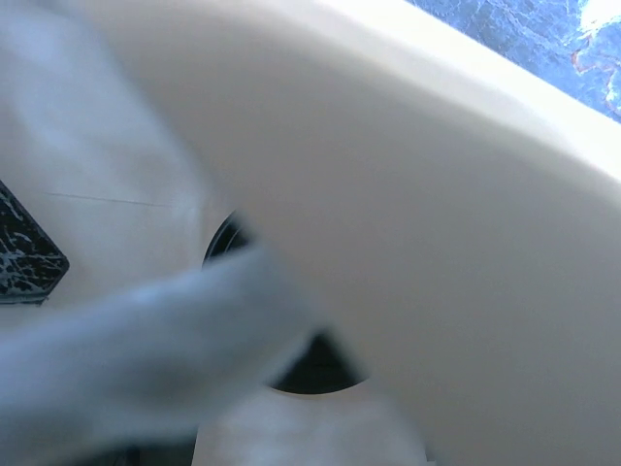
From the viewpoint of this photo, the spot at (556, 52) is 23.6 cm away.
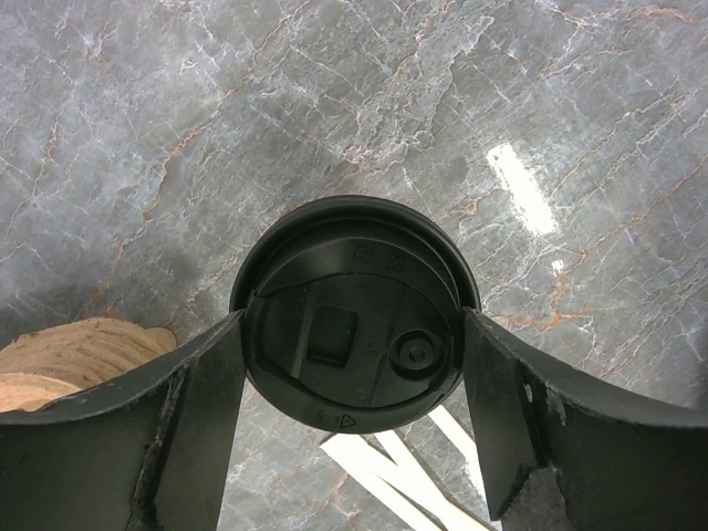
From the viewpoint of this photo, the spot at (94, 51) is 21.3 cm away.
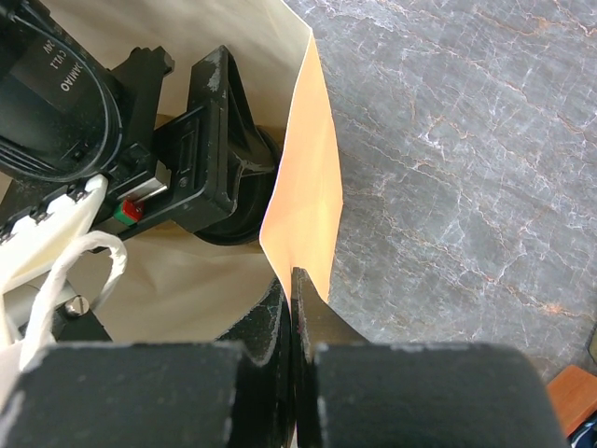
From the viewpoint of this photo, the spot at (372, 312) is 36.4 cm away.
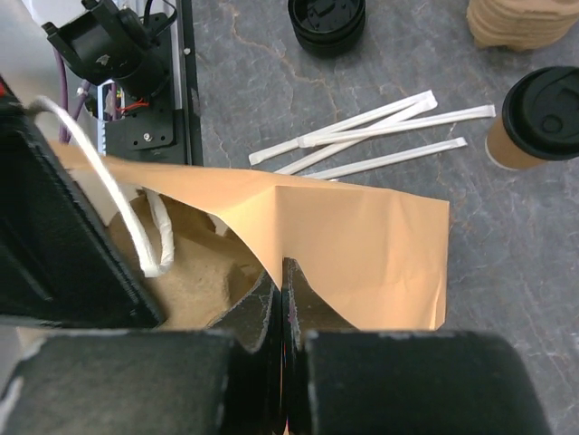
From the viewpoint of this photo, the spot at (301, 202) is 16.3 cm away.
